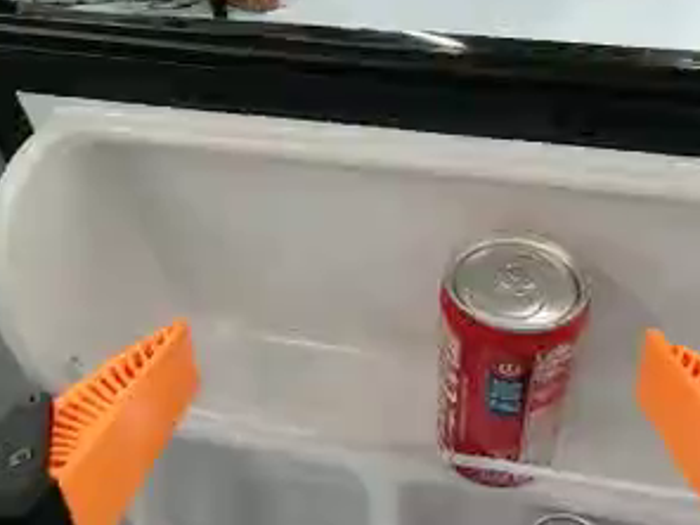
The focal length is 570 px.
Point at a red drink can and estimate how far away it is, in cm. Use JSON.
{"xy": [511, 289], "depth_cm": 21.0}
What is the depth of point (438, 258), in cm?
25.0
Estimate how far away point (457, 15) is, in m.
2.972
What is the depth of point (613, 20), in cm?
292.0
